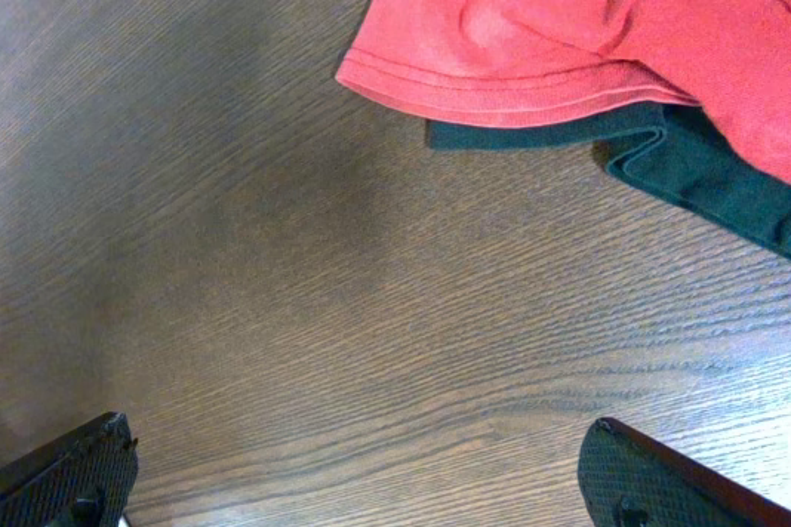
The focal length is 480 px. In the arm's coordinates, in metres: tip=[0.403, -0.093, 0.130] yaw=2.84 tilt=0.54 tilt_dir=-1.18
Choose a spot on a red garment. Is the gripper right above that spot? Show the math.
Red garment: at (504, 64)
Where the gripper would land: (464, 335)
Error right in the image ≈ 0.017 m
Error up in the image ≈ 0.120 m
Image right, in the arm's axes = (cos(yaw), sin(yaw)) = (cos(2.84), sin(2.84)) = (-0.955, 0.297)
Image up, in the arm's axes = (-sin(yaw), cos(yaw)) = (-0.297, -0.955)
Move = error right × image right + error up × image up = 0.017 × (-0.955, 0.297) + 0.120 × (-0.297, -0.955) = (-0.052, -0.110) m
Target = tip + move = (0.403, -0.093) + (-0.052, -0.110) = (0.351, -0.203) m
Length of the move = √((-0.052)² + (-0.110)²) = 0.122 m
Lined up (within 0.02 m)? 0.122 ≥ 0.02, so no
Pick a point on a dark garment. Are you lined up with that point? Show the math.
Dark garment: at (673, 160)
Where the gripper would land: (464, 335)
Error right in the image ≈ 0.080 m
Error up in the image ≈ 0.075 m
Image right, in the arm's axes = (cos(yaw), sin(yaw)) = (cos(2.84), sin(2.84)) = (-0.955, 0.297)
Image up, in the arm's axes = (-sin(yaw), cos(yaw)) = (-0.297, -0.955)
Move = error right × image right + error up × image up = 0.080 × (-0.955, 0.297) + 0.075 × (-0.297, -0.955) = (-0.099, -0.048) m
Target = tip + move = (0.403, -0.093) + (-0.099, -0.048) = (0.304, -0.141) m
Length of the move = √((-0.099)² + (-0.048)²) = 0.110 m
Lined up (within 0.02 m)? 0.110 ≥ 0.02, so no
